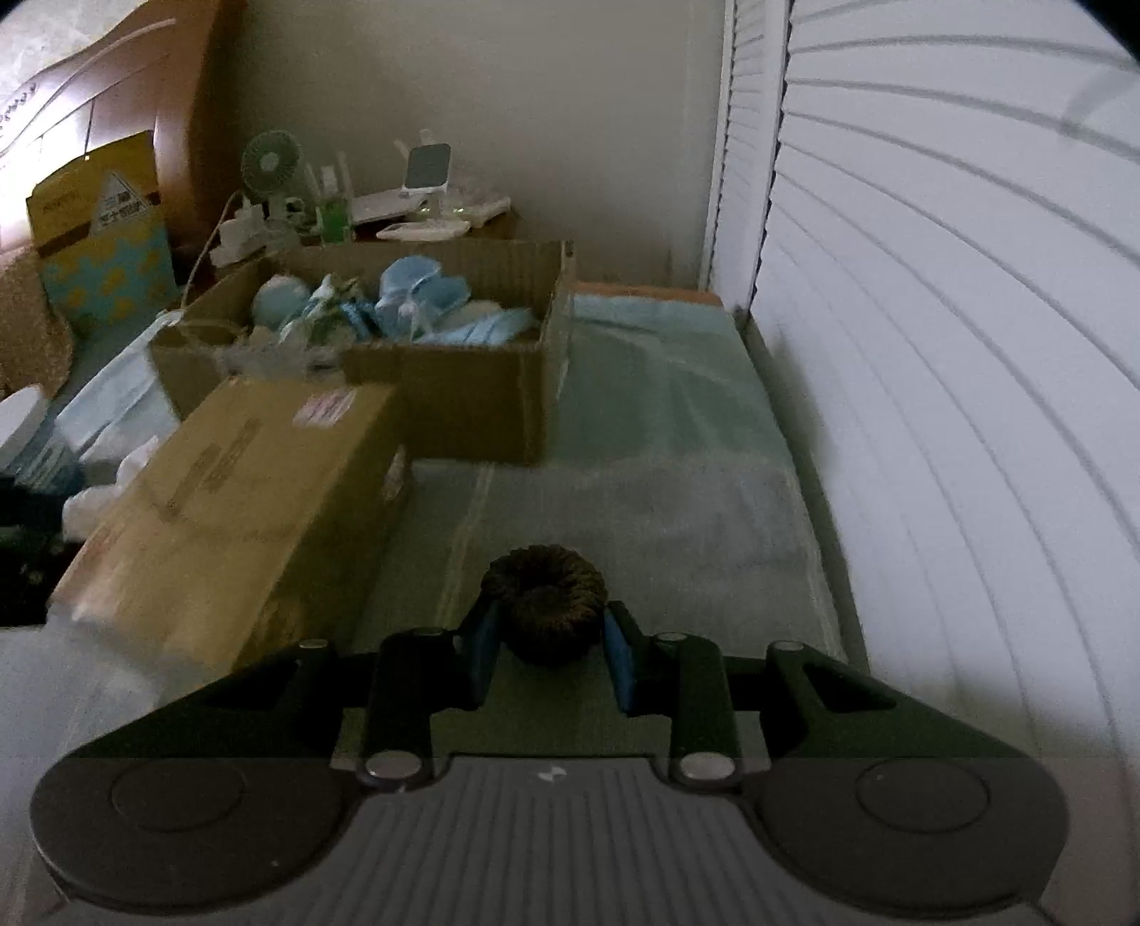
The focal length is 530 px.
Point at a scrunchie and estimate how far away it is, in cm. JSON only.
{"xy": [546, 592], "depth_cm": 13.5}
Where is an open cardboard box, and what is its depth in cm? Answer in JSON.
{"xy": [457, 399], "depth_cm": 21.6}
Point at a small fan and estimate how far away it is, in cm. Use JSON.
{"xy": [271, 164], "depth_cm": 59.3}
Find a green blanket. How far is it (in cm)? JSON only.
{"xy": [642, 464], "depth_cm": 24.0}
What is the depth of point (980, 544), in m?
0.12
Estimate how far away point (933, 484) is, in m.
0.15
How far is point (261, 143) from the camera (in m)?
0.57
